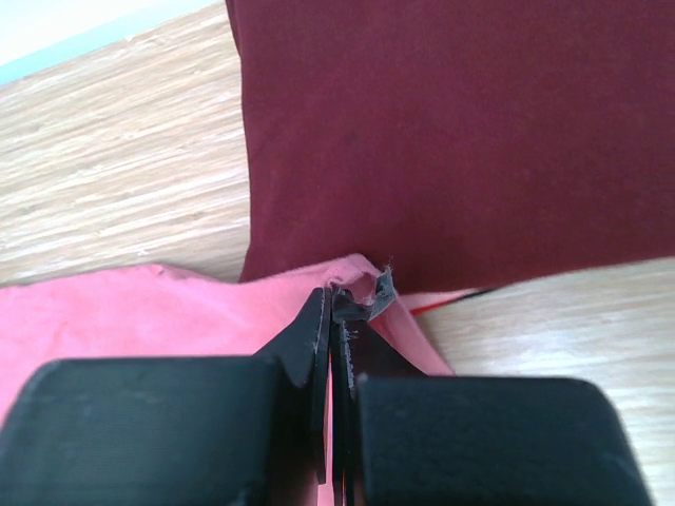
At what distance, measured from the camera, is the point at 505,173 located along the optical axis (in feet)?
0.452

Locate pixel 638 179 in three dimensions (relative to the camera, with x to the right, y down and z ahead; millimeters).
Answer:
(92, -22, 126)

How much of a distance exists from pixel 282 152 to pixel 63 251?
221 mm

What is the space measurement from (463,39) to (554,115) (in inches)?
1.80

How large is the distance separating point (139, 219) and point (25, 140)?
5.60 inches

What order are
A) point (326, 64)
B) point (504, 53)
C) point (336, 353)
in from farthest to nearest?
point (326, 64) → point (504, 53) → point (336, 353)

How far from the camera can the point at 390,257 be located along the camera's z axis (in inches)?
6.07

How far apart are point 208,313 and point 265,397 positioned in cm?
22.9

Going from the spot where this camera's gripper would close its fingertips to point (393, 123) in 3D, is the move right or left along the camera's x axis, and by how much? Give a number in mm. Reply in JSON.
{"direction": "right", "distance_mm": 24}

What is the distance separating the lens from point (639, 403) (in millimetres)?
190

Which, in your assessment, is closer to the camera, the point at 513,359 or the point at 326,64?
the point at 326,64

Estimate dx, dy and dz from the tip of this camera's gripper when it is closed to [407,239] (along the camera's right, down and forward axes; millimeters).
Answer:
(28, -23, 2)

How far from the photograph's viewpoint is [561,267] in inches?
5.58

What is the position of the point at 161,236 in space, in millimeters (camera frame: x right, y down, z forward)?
(-121, -11, 280)

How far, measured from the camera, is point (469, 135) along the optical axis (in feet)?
0.472

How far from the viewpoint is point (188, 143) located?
28.6 centimetres

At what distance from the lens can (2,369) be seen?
301 mm

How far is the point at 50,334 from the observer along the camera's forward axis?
0.961ft

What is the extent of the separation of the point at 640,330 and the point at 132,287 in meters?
0.294

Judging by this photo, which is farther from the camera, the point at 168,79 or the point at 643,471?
the point at 168,79

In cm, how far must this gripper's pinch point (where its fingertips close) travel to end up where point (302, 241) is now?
3.0

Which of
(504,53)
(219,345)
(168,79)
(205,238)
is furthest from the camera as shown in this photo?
(168,79)

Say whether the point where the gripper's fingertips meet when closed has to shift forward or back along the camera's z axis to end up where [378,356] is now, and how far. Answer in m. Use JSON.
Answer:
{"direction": "back", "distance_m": 0.062}

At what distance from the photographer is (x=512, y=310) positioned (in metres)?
0.211

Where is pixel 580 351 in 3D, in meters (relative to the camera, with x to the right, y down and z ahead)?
(0.118, 0.048, 0.200)

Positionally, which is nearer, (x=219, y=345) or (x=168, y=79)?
(x=219, y=345)

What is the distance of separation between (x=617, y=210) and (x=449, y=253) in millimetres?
53
